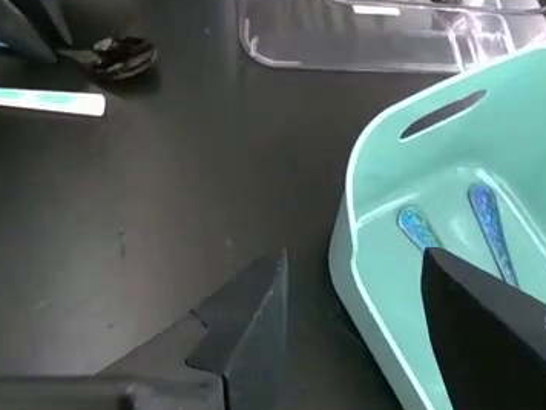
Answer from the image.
the point at (273, 272) range from camera (centimeters): 9.1
the point at (471, 123) range from camera (centimeters): 29.0
the point at (123, 337) range from camera (centimeters): 29.2
the point at (299, 315) range from camera (centimeters): 30.6
